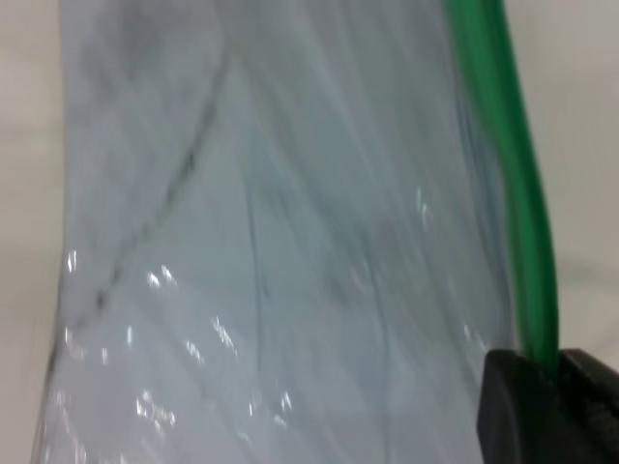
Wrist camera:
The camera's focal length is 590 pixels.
Input: Now find how far pixel <447, 250> is from pixel <74, 321>. (Unit: mm) Number only.
Output: 174
Input: how far away is pixel <447, 250> from the camera in this shot
(Unit: mm) Number only.
Output: 259
Input: Check: pixel <458, 370> nearer than 100 millimeters to camera? True or false?
Output: false
